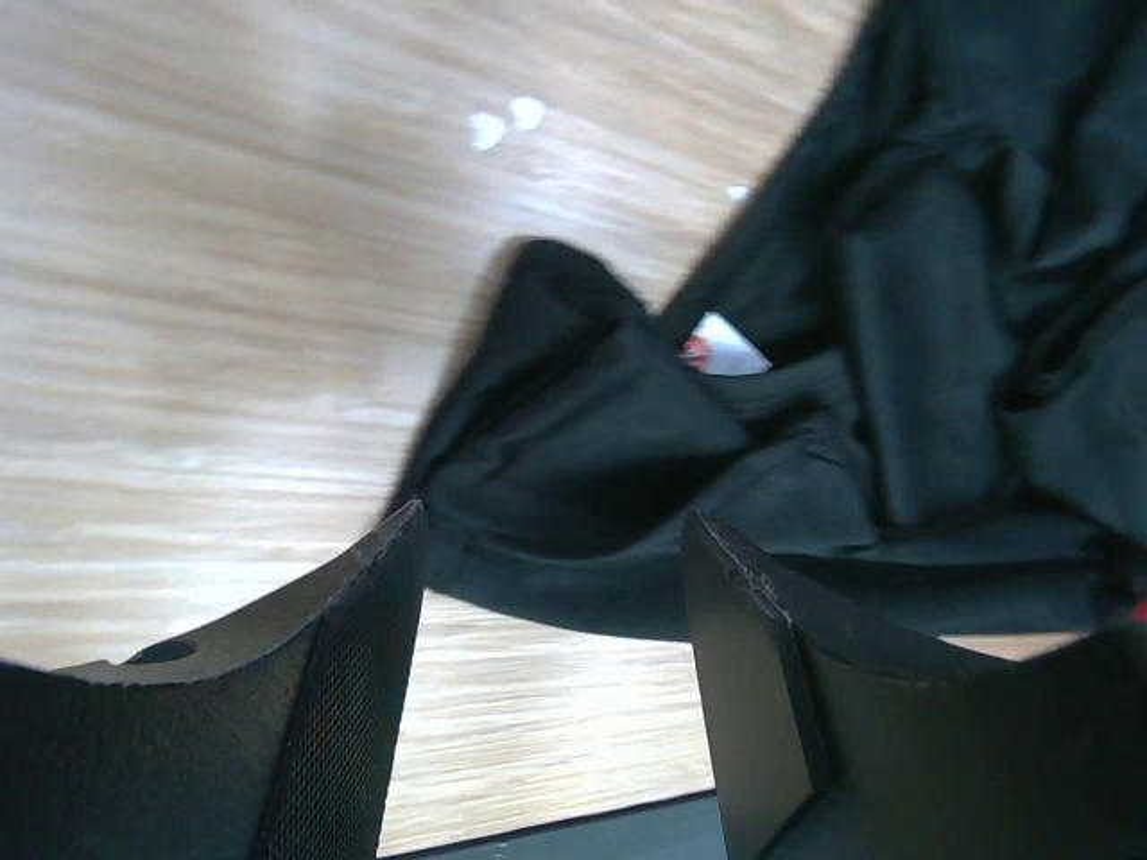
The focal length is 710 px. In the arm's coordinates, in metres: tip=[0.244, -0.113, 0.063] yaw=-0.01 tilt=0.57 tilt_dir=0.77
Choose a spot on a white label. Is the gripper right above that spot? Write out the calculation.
White label: at (714, 350)
Spot straight below the gripper: (490, 430)
Gap right in the picture ~ 0.074 m
Gap up in the picture ~ 0.008 m
Picture right, in the arm's axes = (cos(yaw), sin(yaw)) = (cos(-0.01), sin(-0.01)) = (1.000, -0.010)
Picture up, in the arm's axes = (-sin(yaw), cos(yaw)) = (0.010, 1.000)
Move = gap right * picture right + gap up * picture up = 0.074 * (1.000, -0.010) + 0.008 * (0.010, 1.000) = (0.074, 0.007) m
Target = tip + move = (0.244, -0.113) + (0.074, 0.007) = (0.318, -0.106) m
Distance to move = sqrt(0.074**2 + 0.007**2) = 0.074 m
Lined up (within 0.02 m)? 0.074 >= 0.02, so no
